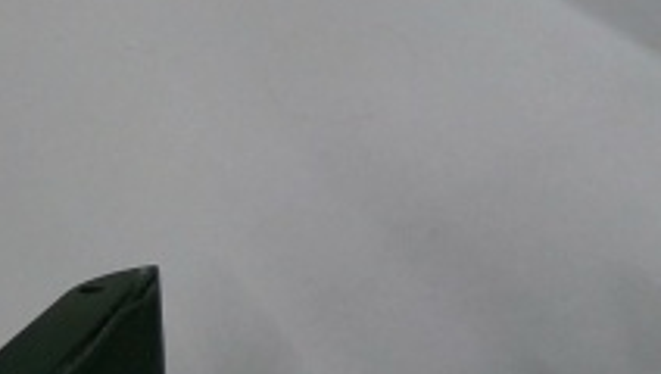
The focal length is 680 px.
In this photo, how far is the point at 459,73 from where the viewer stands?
170 millimetres

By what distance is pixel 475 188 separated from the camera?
146mm

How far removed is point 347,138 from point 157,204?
46 mm

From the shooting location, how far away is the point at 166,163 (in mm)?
161

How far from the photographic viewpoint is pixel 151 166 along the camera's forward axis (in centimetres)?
16.1

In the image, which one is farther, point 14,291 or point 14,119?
point 14,119

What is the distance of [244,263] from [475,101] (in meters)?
0.068

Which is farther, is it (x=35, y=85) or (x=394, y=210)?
(x=35, y=85)

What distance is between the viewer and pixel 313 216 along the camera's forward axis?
146 mm

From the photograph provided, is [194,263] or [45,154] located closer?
[194,263]

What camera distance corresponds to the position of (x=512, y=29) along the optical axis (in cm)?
17.9

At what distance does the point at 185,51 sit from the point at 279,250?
2.90 inches

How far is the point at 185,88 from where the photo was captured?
0.178m

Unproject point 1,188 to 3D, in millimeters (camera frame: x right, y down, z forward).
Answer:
(-77, 1, 162)

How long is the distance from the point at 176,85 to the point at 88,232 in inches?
1.89

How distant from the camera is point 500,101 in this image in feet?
0.532

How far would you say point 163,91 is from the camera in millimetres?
178

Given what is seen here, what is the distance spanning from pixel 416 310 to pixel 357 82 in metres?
0.067

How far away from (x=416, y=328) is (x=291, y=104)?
0.227ft

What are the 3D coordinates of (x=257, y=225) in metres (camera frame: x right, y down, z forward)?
(-0.016, 0.009, 0.146)

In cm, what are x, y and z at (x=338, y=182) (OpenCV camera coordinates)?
(0.2, -0.1, 15.1)
